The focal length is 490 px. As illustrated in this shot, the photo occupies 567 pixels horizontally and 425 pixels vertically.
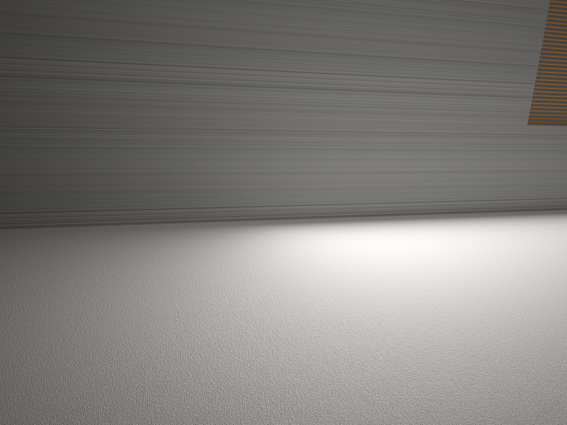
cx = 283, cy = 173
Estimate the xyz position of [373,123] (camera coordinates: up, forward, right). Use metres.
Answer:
(0.33, 3.24, 0.60)

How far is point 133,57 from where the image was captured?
108 inches

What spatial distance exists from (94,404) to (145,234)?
4.60 ft

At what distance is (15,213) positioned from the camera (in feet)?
9.18

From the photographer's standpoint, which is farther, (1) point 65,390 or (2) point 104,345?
(2) point 104,345

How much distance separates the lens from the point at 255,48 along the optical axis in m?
2.92

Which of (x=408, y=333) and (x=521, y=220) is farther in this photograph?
(x=521, y=220)

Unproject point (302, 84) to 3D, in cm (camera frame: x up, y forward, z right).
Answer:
(55, 305, 12)

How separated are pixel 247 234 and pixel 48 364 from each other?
4.71 feet

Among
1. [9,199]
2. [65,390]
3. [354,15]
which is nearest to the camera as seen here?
[65,390]

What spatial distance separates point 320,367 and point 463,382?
19.8 inches

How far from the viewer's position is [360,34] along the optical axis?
306 cm

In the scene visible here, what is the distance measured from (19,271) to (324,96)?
1951 millimetres

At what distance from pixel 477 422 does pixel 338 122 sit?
1998mm

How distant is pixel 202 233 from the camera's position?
2.92 m

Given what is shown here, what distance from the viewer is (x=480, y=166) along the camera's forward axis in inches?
140

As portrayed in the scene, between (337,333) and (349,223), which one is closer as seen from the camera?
(337,333)

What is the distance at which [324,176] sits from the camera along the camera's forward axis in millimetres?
3244

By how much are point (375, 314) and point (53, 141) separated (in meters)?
1.97

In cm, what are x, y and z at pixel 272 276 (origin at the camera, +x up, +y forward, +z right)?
(-51, 242, -6)

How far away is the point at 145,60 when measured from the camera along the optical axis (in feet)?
9.09

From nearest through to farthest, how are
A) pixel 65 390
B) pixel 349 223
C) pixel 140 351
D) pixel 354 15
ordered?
pixel 65 390 → pixel 140 351 → pixel 354 15 → pixel 349 223

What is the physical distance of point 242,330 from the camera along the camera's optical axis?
6.41 ft
